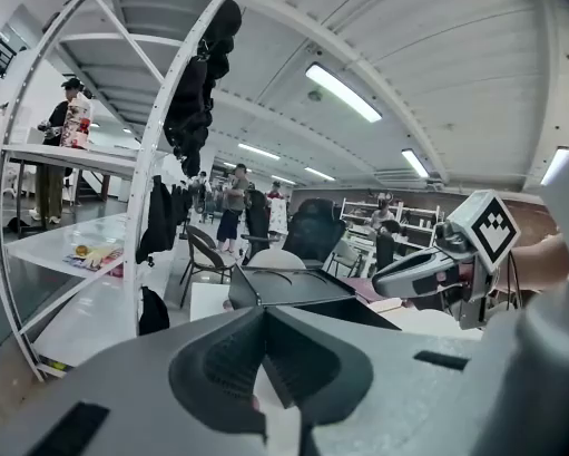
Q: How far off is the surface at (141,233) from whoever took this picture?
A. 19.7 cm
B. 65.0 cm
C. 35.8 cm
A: C
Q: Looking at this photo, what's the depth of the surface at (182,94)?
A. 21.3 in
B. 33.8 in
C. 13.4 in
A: C
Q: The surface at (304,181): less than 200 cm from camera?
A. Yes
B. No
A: B
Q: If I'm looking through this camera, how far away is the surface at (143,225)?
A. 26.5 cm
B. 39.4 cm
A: B
